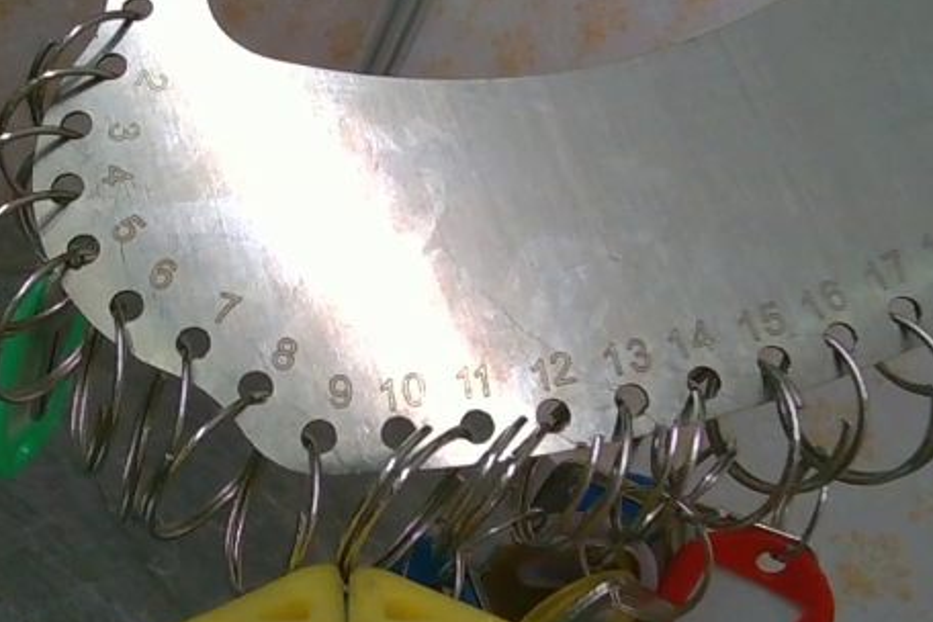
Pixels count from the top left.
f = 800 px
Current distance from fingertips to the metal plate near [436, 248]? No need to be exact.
About 5 cm.
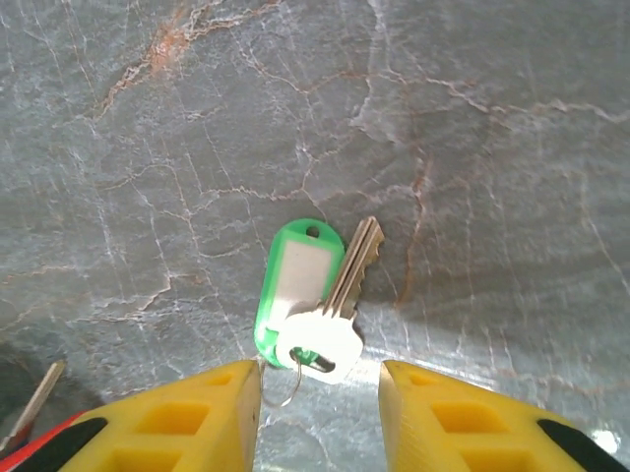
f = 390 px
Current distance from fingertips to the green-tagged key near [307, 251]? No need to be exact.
About 4 cm.
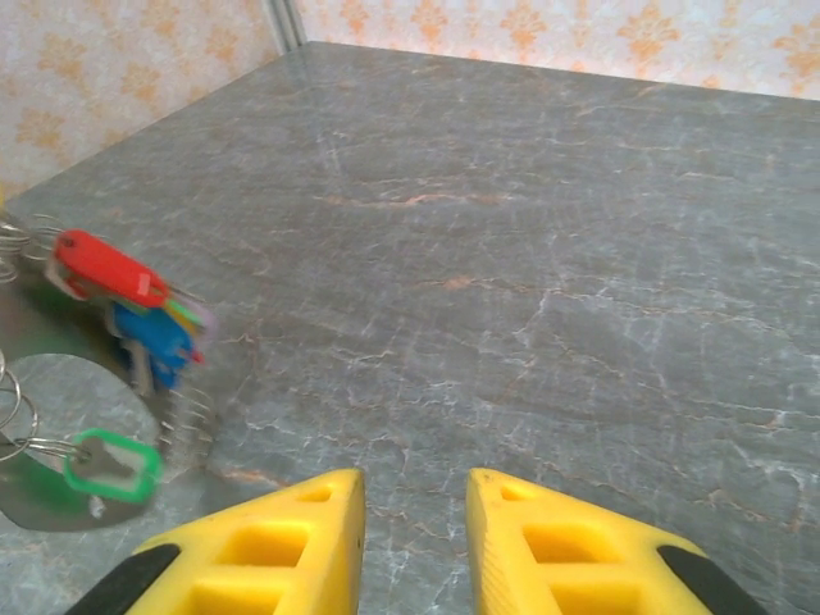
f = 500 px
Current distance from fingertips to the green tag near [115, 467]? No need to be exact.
About 15 cm.
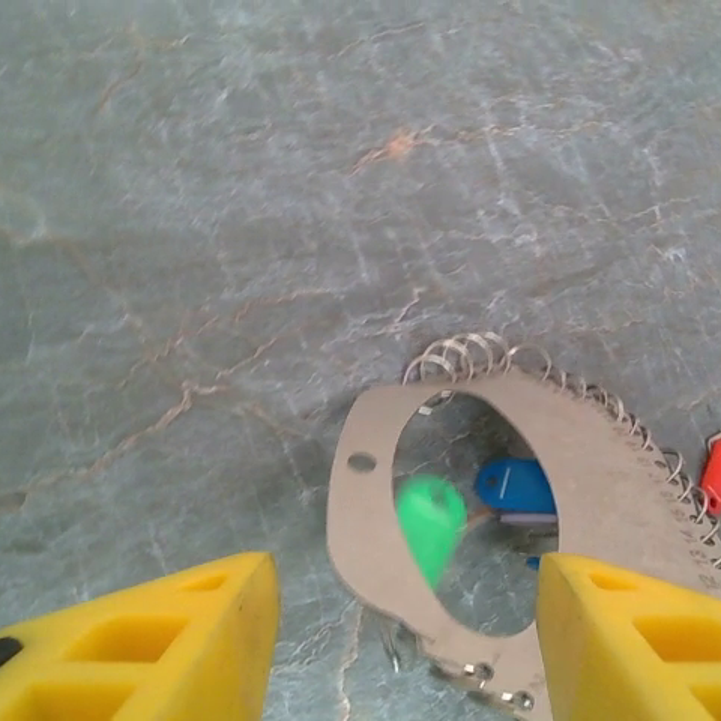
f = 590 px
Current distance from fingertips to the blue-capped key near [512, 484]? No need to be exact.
About 15 cm.
